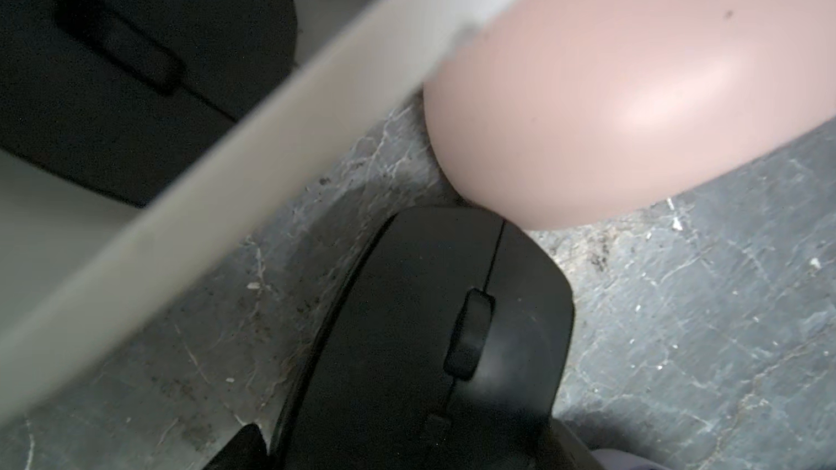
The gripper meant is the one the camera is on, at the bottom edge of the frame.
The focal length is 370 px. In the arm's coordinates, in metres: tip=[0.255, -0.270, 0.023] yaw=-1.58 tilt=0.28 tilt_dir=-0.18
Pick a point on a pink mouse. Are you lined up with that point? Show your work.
Pink mouse: pixel (618, 94)
Spot straight below the gripper: (402, 449)
Offset right in the image: about 0.034 m
Offset up in the image: about 0.078 m
Image right, in the arm's axes = (cos(yaw), sin(yaw)) = (cos(-1.58), sin(-1.58)) = (-0.009, -1.000)
Image up, in the arm's axes = (-sin(yaw), cos(yaw)) = (1.000, -0.009)
Move = offset right * image right + offset up * image up = 0.034 * (-0.009, -1.000) + 0.078 * (1.000, -0.009) = (0.078, -0.035) m
Target = tip + move = (0.255, -0.270) + (0.078, -0.035) = (0.333, -0.305) m
Length of the move = sqrt(0.078^2 + (-0.035)^2) = 0.085 m
Lined up (within 0.02 m)? 0.085 >= 0.02, so no
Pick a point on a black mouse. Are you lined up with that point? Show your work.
Black mouse: pixel (423, 370)
Spot straight below the gripper: (402, 449)
Offset right in the image: about 0.005 m
Offset up in the image: about 0.027 m
Image right, in the arm's axes = (cos(yaw), sin(yaw)) = (cos(-1.58), sin(-1.58)) = (-0.009, -1.000)
Image up, in the arm's axes = (-sin(yaw), cos(yaw)) = (1.000, -0.009)
Move = offset right * image right + offset up * image up = 0.005 * (-0.009, -1.000) + 0.027 * (1.000, -0.009) = (0.027, -0.005) m
Target = tip + move = (0.255, -0.270) + (0.027, -0.005) = (0.282, -0.275) m
Length of the move = sqrt(0.027^2 + (-0.005)^2) = 0.027 m
Lined up (within 0.02 m)? 0.027 >= 0.02, so no
